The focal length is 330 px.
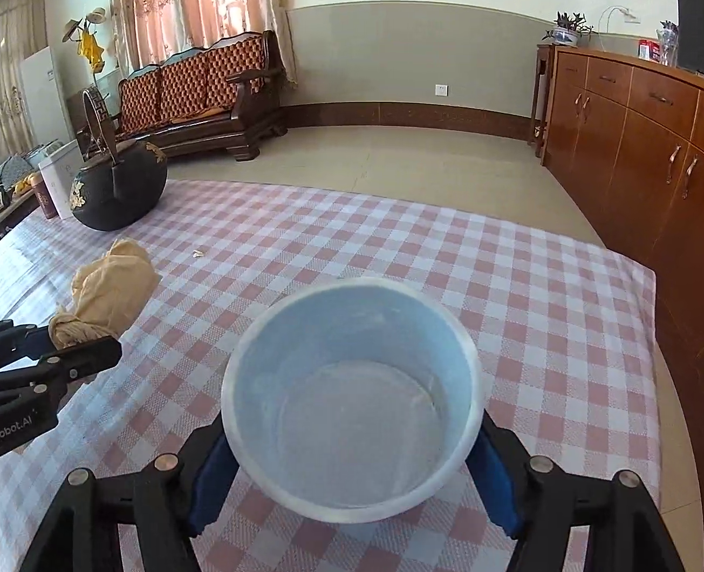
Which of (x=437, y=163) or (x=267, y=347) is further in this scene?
(x=437, y=163)

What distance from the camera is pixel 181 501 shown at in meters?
0.060

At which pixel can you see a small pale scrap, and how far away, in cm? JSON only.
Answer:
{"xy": [198, 253], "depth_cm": 27.6}

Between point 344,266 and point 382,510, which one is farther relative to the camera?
point 344,266

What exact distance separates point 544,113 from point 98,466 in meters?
2.270

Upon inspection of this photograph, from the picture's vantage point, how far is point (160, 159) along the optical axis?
0.352 metres

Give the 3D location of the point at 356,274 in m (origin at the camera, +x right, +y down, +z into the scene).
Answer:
(0.003, -0.008, 0.233)

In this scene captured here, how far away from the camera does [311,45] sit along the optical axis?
75.53 inches

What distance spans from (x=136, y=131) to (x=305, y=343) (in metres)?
2.840

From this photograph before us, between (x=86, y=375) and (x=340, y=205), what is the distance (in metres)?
0.260

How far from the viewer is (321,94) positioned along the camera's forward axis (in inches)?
85.42

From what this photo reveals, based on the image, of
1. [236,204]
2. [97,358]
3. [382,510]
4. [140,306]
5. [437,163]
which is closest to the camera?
[382,510]

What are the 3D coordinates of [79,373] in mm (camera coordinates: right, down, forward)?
(-140, 41, 122)

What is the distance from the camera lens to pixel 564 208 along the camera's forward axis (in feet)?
4.110

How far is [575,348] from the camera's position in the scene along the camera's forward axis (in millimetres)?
167

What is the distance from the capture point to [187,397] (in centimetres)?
16.3

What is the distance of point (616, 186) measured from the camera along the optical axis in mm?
910

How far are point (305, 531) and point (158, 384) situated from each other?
12.4 cm

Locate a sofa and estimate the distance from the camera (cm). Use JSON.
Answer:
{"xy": [198, 93], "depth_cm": 204.2}
